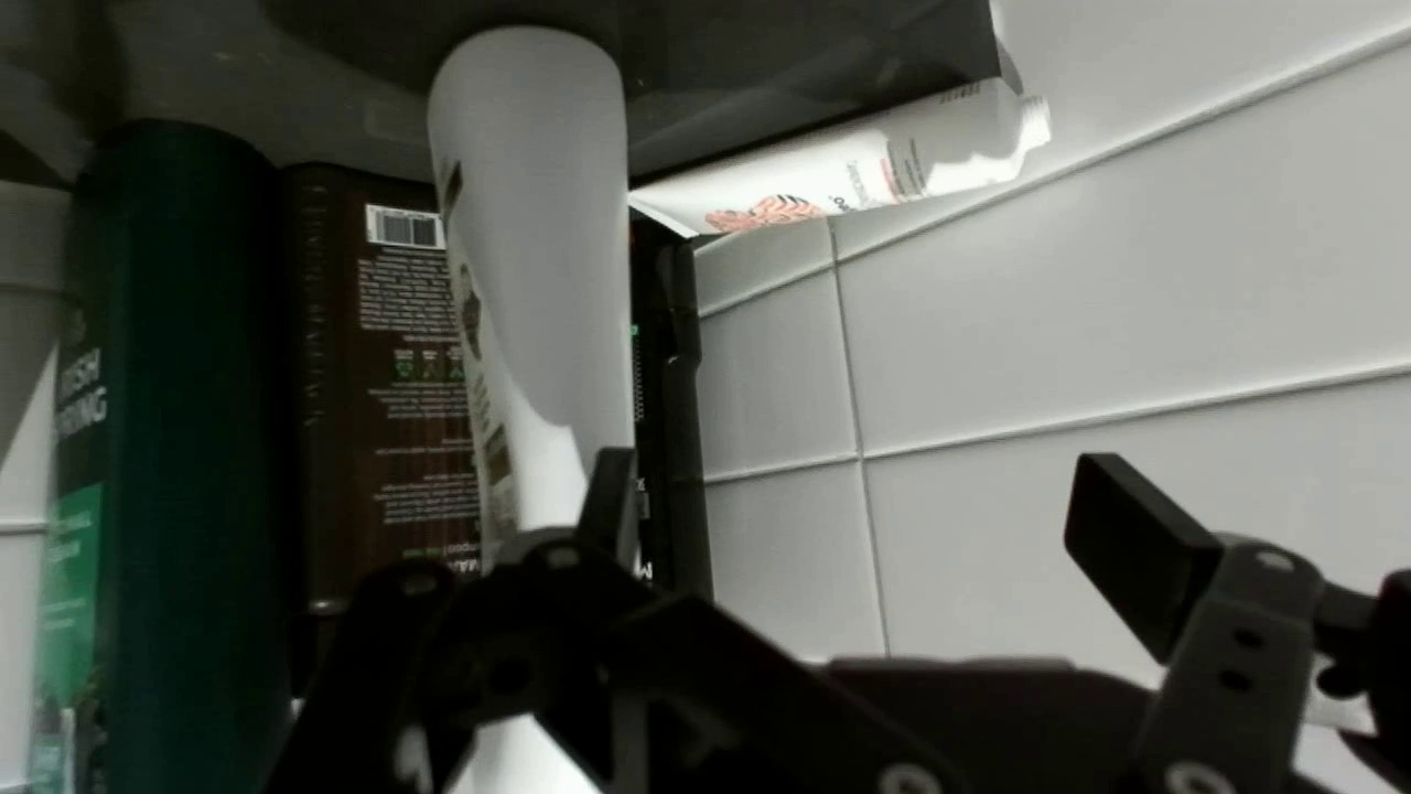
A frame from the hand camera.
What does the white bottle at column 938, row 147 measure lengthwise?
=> Around 5.1 in.
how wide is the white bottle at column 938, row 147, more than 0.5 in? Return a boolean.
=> True
